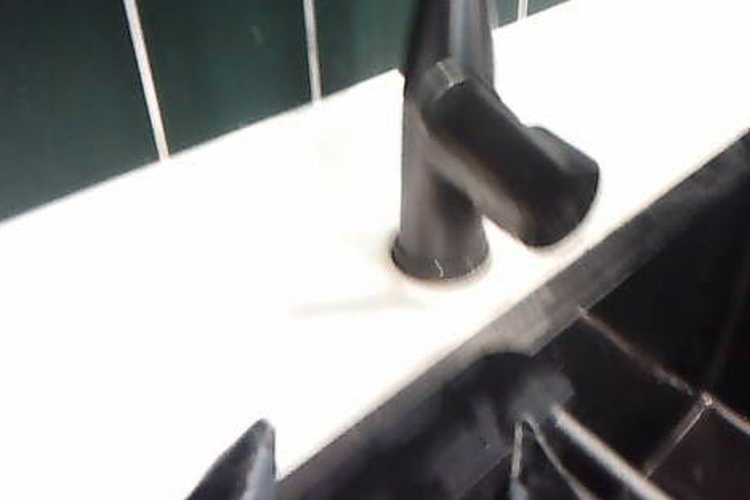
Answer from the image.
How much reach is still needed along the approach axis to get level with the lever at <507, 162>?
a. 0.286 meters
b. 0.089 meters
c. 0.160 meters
c
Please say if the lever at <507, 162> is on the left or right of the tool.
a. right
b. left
a
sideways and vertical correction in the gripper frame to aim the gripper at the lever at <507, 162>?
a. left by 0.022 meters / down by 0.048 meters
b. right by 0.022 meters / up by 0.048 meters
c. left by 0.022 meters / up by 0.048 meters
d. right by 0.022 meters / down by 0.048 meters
d
